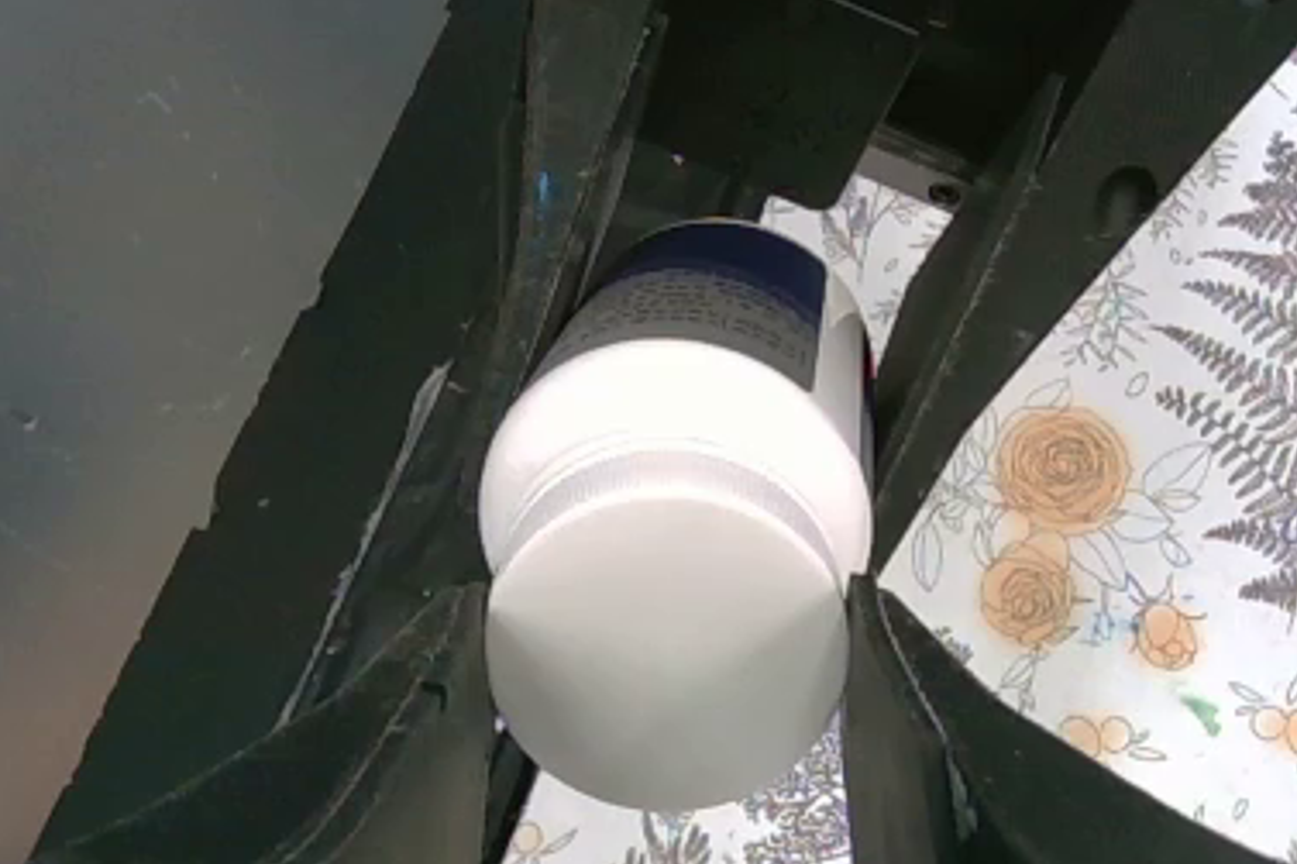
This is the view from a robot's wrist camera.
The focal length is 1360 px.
Question: Say the depth of the white plastic pill bottle at 672,487.
A. 0.14 m
B. 0.09 m
C. 0.06 m
D. 0.20 m
Answer: A. 0.14 m

Question: Looking at the picture, what's the actual width of the white plastic pill bottle at 672,487?
A. 0.08 m
B. 0.03 m
C. 0.05 m
Answer: C. 0.05 m

